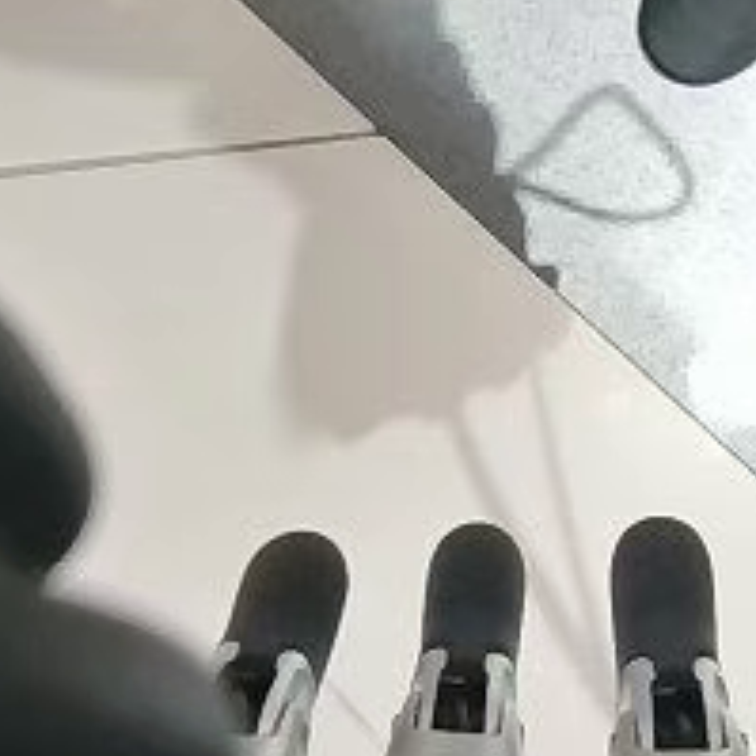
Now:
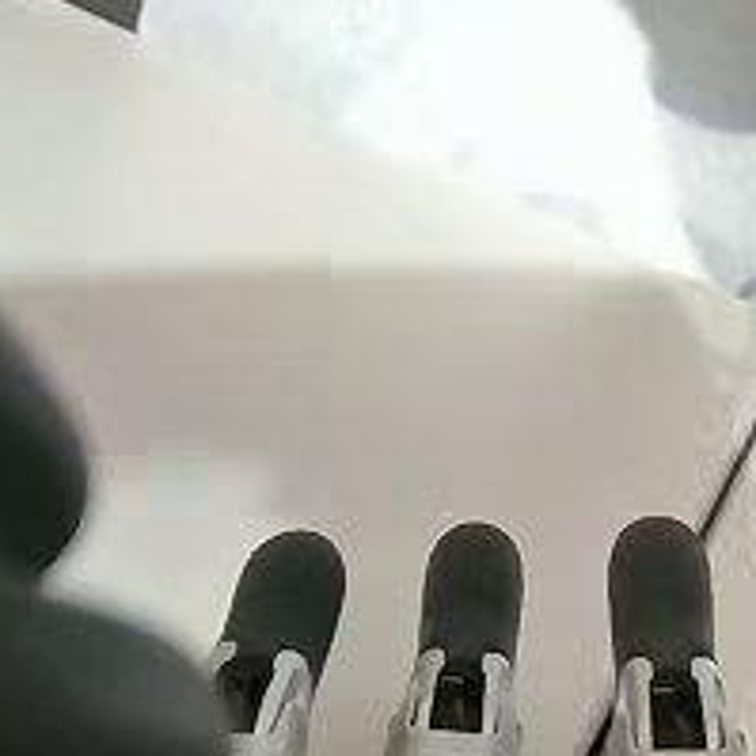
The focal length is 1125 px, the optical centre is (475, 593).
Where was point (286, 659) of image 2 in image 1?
on the gripper
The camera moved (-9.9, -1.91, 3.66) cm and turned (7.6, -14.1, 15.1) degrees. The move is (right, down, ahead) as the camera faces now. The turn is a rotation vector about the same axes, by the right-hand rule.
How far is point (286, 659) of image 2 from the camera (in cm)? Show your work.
Same point in image 1: it moves with the camera, so can't triangulate
Depth ~ 12.1 cm
